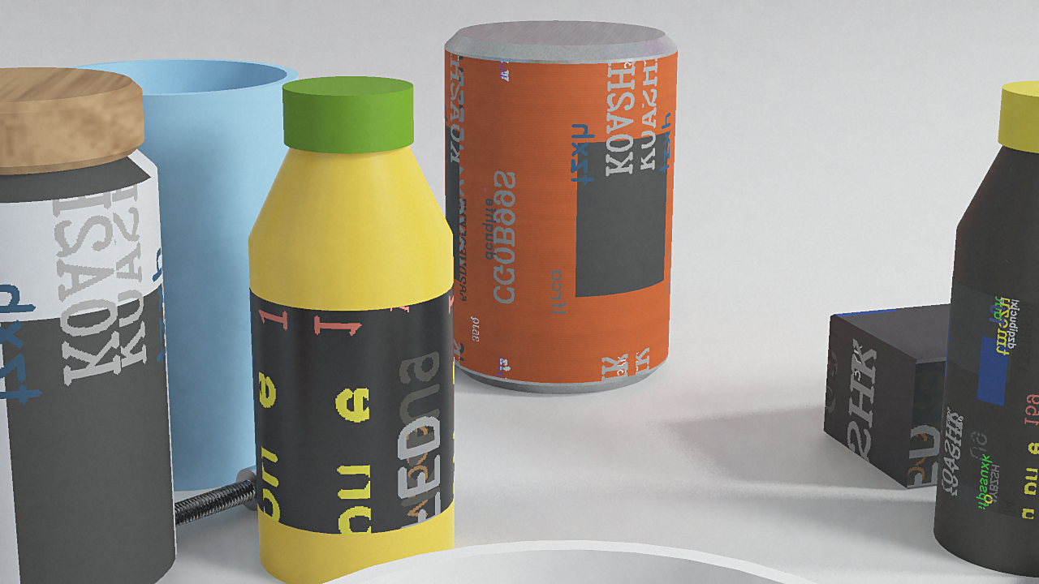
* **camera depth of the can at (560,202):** 0.52 m.
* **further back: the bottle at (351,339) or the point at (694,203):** The point at (694,203).
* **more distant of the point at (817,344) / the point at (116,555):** The point at (817,344).
